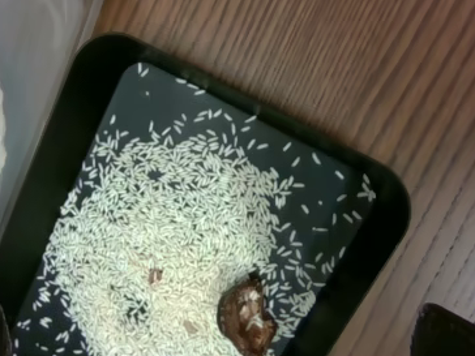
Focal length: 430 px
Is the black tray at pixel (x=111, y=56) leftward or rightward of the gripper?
Left.
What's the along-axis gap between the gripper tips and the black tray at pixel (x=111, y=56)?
173mm.
